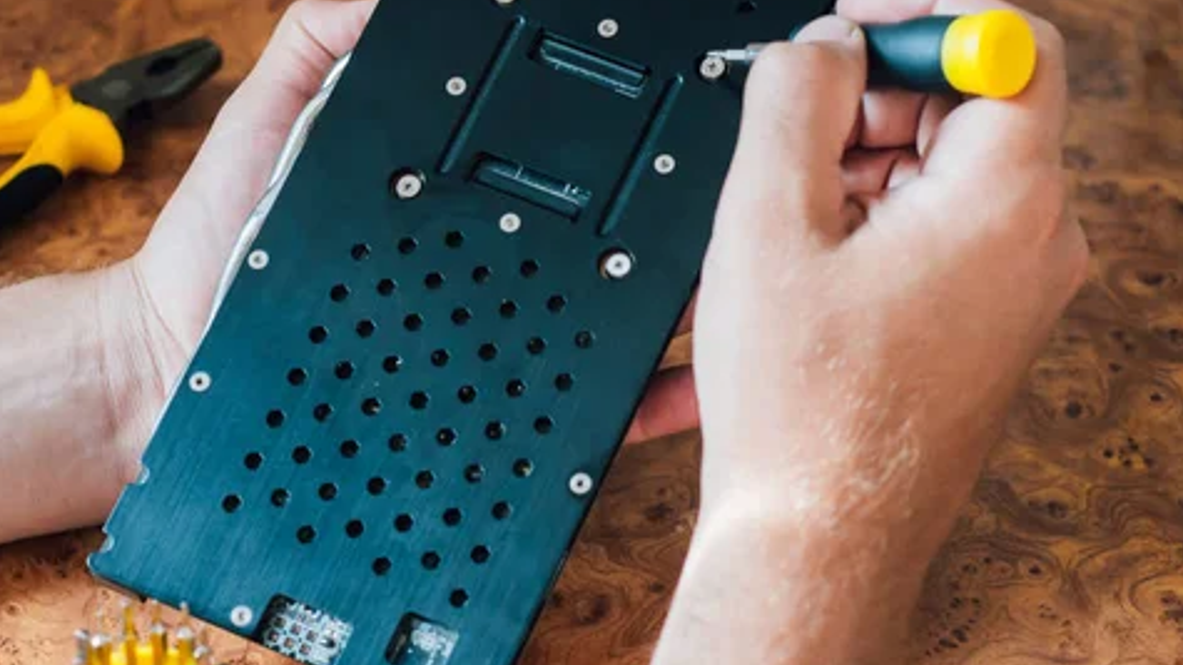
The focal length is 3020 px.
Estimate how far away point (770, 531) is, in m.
0.780
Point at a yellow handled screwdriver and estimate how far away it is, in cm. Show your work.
Pixel: (935, 56)
Endpoints: (703, 61), (1037, 53)
Size in the image = sqrt((1037 - 703)^2 + (61 - 53)^2) = 334 px
Actual size ≈ 8.8 cm
Distance = focal length * actual size / size in the image = 3020 * 8.8 / 334 = 79.6 cm
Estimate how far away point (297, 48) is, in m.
0.980
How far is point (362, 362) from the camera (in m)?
0.863
